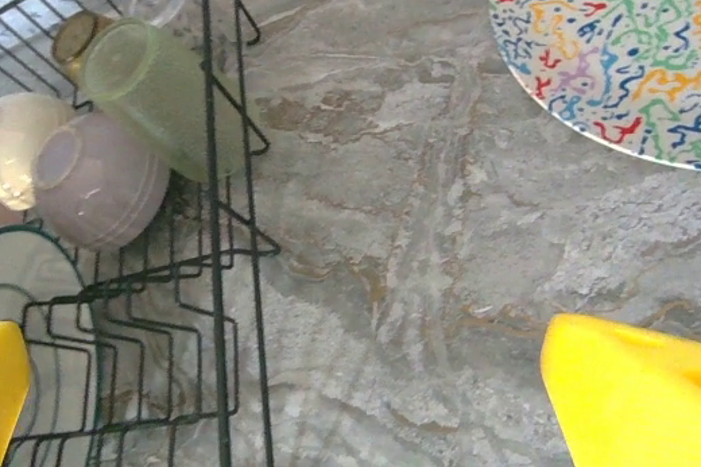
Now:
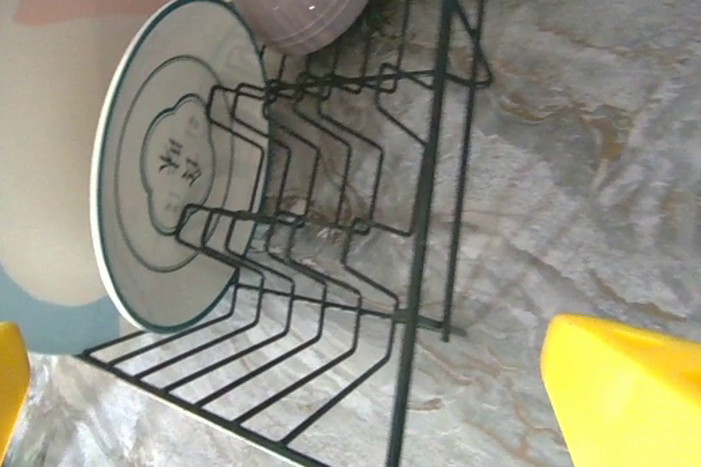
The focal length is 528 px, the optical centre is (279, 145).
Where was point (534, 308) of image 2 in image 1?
[353, 451]
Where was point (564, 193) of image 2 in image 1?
[353, 338]
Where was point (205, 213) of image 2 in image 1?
[32, 443]
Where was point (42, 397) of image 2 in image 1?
out of view
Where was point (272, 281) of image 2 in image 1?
out of view
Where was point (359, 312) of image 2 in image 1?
out of view
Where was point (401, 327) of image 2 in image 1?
out of view
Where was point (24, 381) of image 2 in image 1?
on the gripper
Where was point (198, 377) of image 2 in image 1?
out of view
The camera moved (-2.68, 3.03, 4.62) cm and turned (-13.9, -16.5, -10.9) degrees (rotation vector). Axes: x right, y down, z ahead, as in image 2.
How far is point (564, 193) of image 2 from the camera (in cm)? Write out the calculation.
Same point in image 1: (353, 338)
Lens distortion: small
Without the rotation = (353, 338) rotated by (13.9, 16.5, 10.9) degrees = (481, 236)
Shift in x = 481 − 564 = -83 px
Pixels from centre = 481 − 279 = 202 px
Depth = (focal length × move right − pixels from centre × move ahead) / shift = (528 × (-2.68) − 202 × 4.62) / (-83) = (-1415.04 − 933.24) / (-83) = -2348.28 / (-83) = 28.3 cm
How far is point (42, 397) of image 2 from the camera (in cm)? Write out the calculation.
Same point in image 1: out of view, so can't triangulate
Depth ≈ 52.1 cm
